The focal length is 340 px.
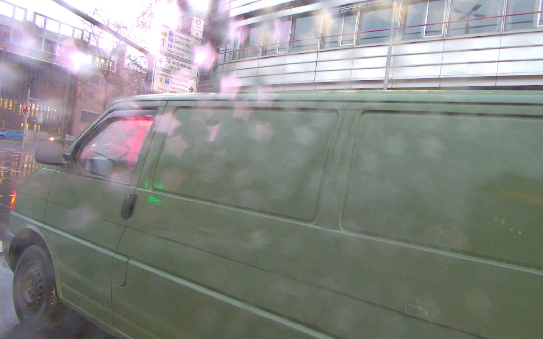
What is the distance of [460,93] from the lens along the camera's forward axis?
53.4 inches

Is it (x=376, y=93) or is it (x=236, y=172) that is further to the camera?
(x=236, y=172)

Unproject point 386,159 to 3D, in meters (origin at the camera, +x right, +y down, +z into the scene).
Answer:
(0.44, -0.04, 1.28)

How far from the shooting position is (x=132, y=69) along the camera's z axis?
50.7ft

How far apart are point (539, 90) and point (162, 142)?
1926mm

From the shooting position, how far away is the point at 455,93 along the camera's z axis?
1388 mm

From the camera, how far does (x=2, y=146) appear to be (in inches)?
1210

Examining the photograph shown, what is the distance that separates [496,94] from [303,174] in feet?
2.67

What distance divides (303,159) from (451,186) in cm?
60

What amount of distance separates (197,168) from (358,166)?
0.95 metres

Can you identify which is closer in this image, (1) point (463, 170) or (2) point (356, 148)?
(1) point (463, 170)

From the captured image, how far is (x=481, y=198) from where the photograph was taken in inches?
43.3

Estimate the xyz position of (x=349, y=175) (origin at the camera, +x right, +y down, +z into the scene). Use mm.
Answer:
(318, 21, 1381)

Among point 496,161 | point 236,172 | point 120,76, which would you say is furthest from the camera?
point 120,76

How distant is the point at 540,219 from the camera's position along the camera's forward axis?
3.62 feet

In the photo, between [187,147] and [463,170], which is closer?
[463,170]

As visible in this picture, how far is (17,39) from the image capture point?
59373 mm

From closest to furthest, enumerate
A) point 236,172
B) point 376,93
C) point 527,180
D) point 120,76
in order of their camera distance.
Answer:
1. point 527,180
2. point 376,93
3. point 236,172
4. point 120,76

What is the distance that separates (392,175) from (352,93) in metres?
0.53

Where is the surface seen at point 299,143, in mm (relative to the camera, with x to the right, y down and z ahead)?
(137, -122, 1687)

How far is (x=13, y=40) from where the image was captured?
60.2 meters

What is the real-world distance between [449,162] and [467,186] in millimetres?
96

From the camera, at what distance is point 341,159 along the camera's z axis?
4.53 ft
